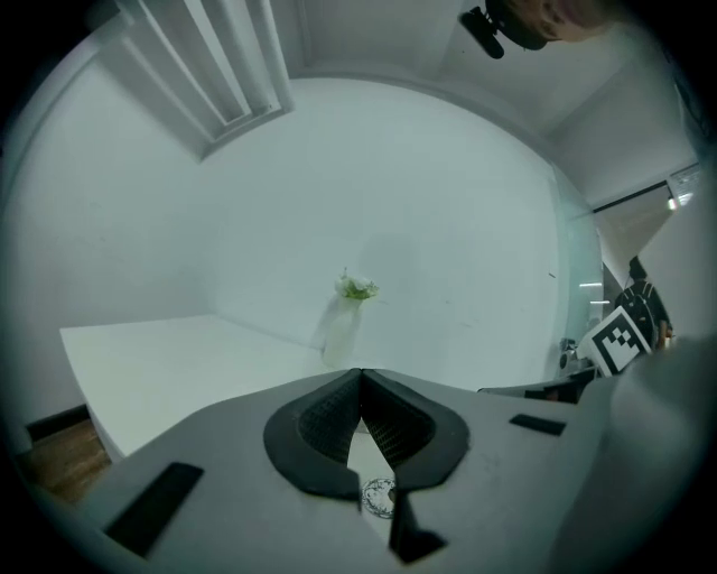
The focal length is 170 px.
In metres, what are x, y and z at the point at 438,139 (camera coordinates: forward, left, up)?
(0.743, -0.456, 0.839)

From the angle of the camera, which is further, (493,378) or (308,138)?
(308,138)

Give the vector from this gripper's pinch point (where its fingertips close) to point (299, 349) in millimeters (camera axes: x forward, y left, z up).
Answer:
(477, 230, -187)

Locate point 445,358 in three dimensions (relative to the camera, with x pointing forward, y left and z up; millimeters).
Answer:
(646, -368, -315)

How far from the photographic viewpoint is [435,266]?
67.6cm

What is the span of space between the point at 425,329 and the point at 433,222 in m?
0.464

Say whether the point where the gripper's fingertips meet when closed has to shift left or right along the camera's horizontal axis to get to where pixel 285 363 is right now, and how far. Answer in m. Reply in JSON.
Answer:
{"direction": "left", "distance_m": 0.231}

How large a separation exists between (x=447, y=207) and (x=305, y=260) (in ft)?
2.254

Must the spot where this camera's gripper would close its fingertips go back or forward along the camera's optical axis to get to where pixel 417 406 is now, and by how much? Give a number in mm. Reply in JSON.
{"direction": "back", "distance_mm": 52}

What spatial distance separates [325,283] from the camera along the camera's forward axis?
0.664 metres

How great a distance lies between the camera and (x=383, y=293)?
663 mm

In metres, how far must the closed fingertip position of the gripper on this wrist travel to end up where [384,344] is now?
0.573

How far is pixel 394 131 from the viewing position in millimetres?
742

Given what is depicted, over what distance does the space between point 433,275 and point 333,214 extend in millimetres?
495

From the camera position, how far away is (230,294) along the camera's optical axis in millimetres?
652

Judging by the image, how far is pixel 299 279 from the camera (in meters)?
0.664

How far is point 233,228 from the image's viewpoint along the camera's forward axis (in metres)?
0.682

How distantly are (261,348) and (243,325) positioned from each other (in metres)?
0.218

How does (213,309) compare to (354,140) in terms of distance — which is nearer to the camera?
(213,309)

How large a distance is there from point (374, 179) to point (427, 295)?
571 millimetres

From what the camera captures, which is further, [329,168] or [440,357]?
[329,168]

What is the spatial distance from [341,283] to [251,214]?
0.584 m

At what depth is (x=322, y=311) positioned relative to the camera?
652mm

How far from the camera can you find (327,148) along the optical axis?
0.726 meters

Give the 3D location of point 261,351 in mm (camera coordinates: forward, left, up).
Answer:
(480, 315, -216)
